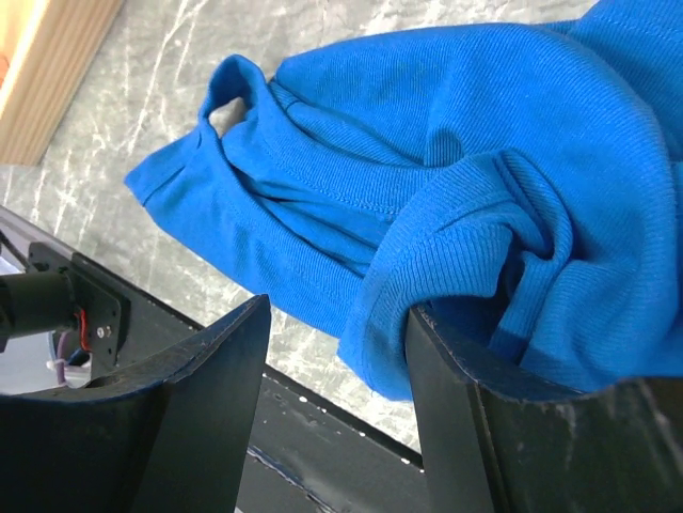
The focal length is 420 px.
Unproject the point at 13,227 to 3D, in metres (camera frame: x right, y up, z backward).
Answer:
(-0.422, 0.034, -0.519)

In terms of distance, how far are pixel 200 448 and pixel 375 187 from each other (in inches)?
5.79

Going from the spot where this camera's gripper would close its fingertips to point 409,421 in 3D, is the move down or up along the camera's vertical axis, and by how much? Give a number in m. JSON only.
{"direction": "down", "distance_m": 0.080}

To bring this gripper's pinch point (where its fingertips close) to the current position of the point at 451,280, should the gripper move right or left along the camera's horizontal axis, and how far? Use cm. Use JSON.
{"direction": "right", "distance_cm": 4.0}

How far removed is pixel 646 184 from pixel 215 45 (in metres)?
0.30

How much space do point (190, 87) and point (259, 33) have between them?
0.262ft

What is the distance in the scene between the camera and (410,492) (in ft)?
0.81

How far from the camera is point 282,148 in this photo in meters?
0.23

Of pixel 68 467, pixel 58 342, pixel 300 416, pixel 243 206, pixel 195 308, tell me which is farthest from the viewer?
pixel 58 342

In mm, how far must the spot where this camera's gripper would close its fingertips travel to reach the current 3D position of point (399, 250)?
31

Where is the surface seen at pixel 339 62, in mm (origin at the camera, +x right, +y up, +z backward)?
(-5, 99, -216)

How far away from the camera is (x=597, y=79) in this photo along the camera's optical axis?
0.459 feet

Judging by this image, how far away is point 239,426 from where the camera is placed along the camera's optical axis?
0.11 m

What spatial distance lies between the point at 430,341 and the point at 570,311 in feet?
0.19

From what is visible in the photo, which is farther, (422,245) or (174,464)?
(422,245)

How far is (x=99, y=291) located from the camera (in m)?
0.41

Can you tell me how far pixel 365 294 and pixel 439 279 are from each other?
0.03 metres

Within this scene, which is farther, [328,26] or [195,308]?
[195,308]

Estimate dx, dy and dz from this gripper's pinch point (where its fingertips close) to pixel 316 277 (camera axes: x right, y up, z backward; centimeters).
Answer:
(-1.4, 0.5, -9.3)

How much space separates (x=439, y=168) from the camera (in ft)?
0.62

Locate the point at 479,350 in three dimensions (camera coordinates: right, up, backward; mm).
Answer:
(29, -21, -94)

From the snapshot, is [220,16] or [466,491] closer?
[466,491]

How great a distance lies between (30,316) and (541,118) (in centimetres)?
45.3

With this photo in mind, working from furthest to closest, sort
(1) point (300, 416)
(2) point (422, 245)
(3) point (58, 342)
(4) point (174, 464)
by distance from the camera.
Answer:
(3) point (58, 342) > (1) point (300, 416) > (2) point (422, 245) > (4) point (174, 464)

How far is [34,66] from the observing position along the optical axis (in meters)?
0.38

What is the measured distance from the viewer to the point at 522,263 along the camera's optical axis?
0.15m

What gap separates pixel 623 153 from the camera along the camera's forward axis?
13.0 cm
